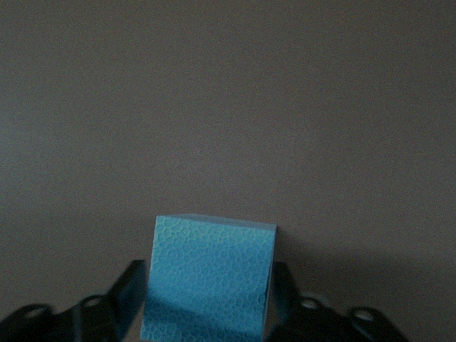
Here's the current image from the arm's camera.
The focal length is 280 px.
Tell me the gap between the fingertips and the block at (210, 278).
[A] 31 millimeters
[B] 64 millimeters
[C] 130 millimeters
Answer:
[A] 31 millimeters
